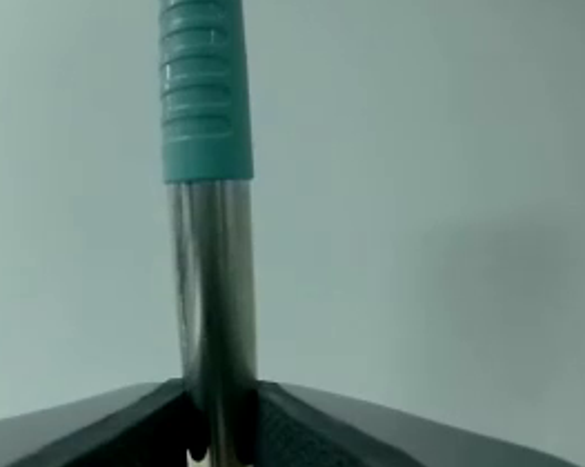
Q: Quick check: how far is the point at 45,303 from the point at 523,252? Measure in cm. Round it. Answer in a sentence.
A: The distance from the point at 45,303 to the point at 523,252 is 40 cm.
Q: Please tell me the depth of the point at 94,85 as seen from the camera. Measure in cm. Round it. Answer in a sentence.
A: From the viewpoint of this photo, the point at 94,85 is 23 cm away.
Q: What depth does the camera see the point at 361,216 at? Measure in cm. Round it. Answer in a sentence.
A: In camera coordinates, the point at 361,216 has a depth of 18 cm.
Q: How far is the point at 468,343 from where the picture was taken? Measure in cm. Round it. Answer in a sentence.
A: In this image, the depth of the point at 468,343 is roughly 17 cm.
